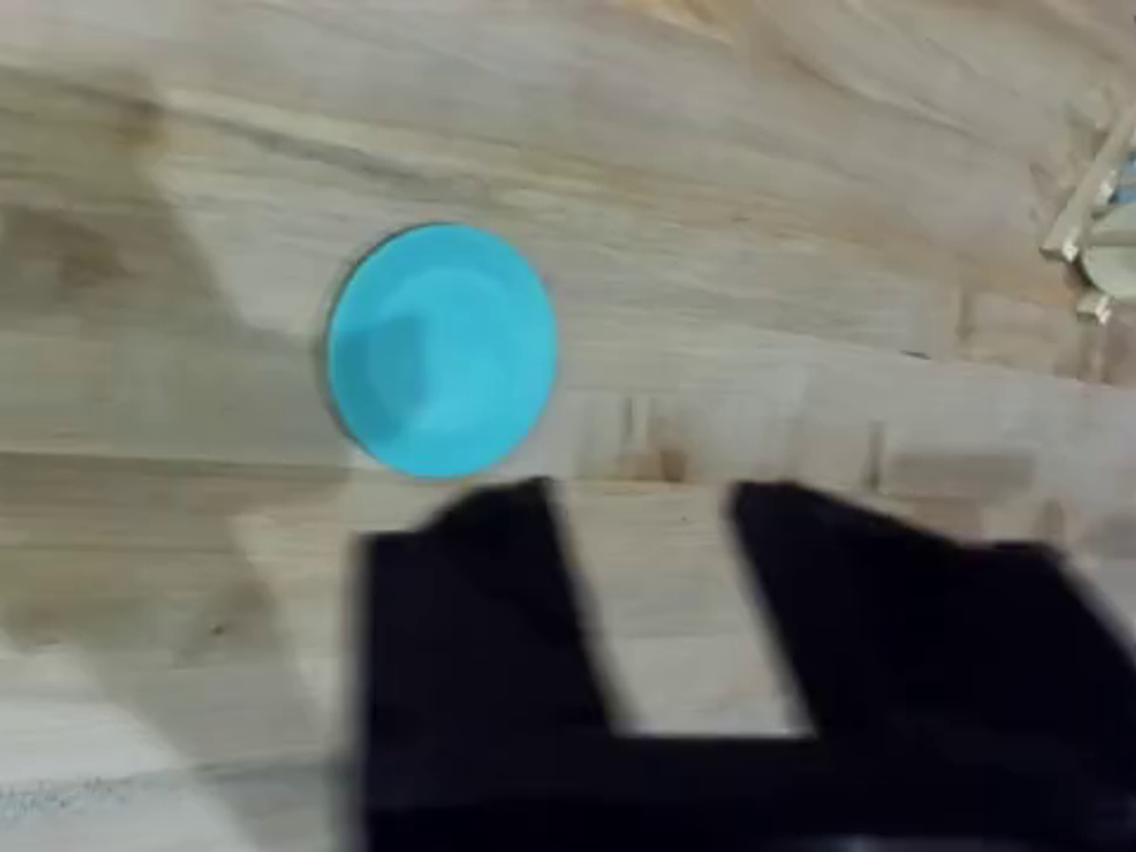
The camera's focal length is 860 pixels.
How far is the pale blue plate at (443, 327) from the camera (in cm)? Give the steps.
True size ≈ 11.4 cm
Opposite edges: (442, 226), (442, 476)
Size in the image = 476 - 226 = 250 px
Distance = focal length * true size / size in the image = 860 * 11.4 / 250 = 39.2 cm
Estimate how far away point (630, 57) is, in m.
0.413
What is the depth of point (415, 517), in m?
0.410
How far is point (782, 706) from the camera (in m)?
0.554
